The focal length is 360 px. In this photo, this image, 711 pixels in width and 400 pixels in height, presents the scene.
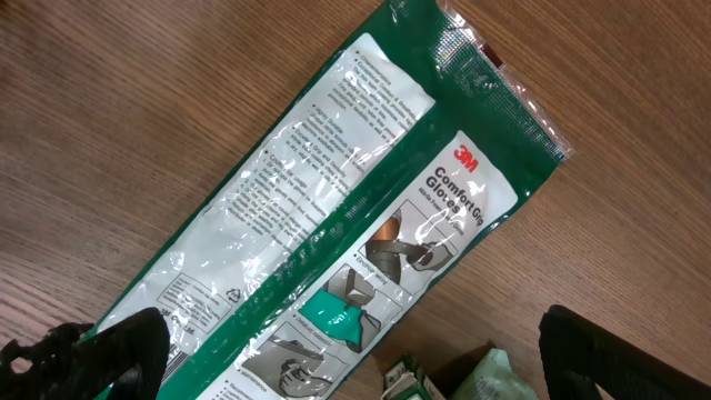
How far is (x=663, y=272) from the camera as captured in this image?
255 millimetres

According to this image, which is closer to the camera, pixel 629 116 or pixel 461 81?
pixel 461 81

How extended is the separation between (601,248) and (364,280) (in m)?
0.168

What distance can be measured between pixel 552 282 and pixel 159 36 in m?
0.277

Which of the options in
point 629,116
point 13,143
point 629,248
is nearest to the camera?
point 13,143

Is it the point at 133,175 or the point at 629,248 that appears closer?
the point at 133,175

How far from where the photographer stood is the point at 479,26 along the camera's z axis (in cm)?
20.1

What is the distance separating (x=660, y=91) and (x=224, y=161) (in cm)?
26.9

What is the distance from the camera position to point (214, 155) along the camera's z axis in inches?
7.63

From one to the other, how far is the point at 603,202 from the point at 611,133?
0.045m

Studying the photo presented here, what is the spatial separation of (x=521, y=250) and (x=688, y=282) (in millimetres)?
139

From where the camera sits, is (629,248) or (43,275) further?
(629,248)

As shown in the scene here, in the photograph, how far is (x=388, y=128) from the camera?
0.618ft

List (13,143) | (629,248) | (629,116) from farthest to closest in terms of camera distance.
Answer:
(629,248), (629,116), (13,143)

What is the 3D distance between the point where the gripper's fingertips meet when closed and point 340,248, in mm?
100

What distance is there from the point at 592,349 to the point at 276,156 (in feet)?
0.504

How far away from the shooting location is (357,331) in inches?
8.21

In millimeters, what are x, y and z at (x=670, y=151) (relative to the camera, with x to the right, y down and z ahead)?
(207, -32, 235)

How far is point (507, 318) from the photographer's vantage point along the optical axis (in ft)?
0.800

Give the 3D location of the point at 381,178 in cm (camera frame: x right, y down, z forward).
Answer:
(1.3, -1.2, 19.1)

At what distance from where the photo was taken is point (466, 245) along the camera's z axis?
0.700 feet

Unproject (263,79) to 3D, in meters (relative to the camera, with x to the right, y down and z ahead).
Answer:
(-0.049, -0.064, 0.190)

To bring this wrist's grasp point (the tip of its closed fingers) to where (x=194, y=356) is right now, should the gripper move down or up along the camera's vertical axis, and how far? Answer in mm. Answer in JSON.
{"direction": "down", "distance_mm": 53}

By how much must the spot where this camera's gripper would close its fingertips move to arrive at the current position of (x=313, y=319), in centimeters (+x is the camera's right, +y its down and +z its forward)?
(-2.3, 3.3, 10.6)

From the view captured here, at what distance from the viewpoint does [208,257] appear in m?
0.192

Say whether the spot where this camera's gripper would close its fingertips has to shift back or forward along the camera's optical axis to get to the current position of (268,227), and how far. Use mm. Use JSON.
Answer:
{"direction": "forward", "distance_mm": 96}

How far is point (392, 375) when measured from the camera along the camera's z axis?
0.229m
